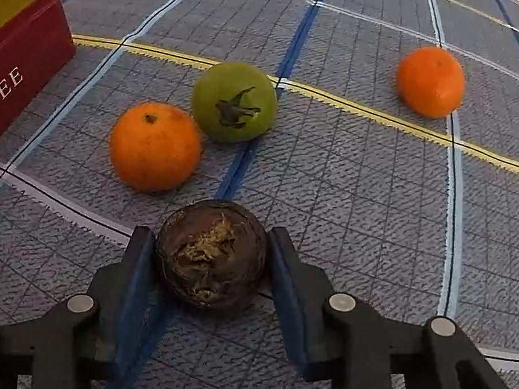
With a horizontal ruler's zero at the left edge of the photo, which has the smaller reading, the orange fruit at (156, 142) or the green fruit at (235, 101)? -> the orange fruit
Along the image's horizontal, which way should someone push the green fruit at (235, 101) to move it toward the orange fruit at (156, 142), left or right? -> left
